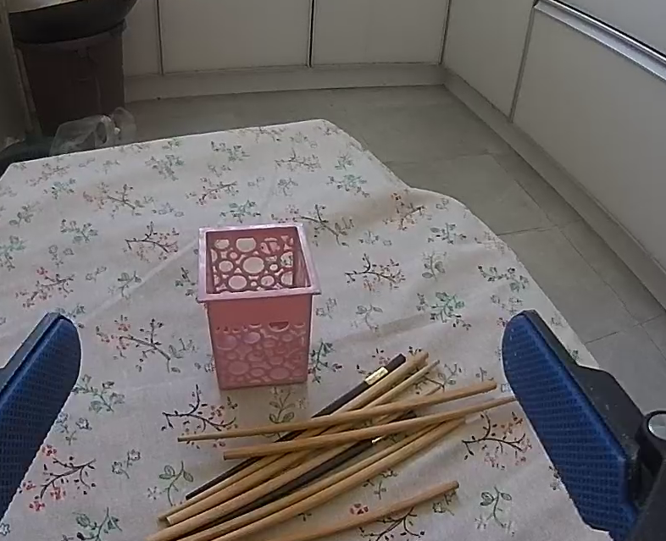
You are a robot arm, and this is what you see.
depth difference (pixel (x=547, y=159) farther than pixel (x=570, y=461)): 40 inches.
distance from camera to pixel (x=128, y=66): 47 inches.
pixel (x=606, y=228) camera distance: 38 inches.
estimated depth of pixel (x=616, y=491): 3 inches.
